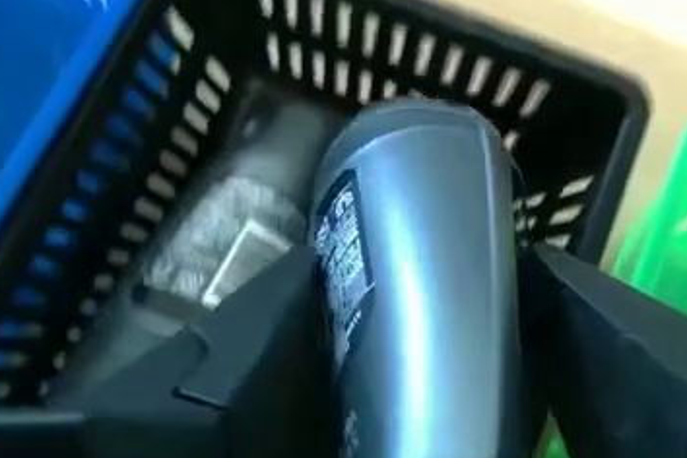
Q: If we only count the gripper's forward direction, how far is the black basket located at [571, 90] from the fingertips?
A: 3.7 cm
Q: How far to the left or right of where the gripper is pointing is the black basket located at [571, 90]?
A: right 3.1 cm
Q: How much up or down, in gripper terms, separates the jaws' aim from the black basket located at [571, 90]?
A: up 2.5 cm
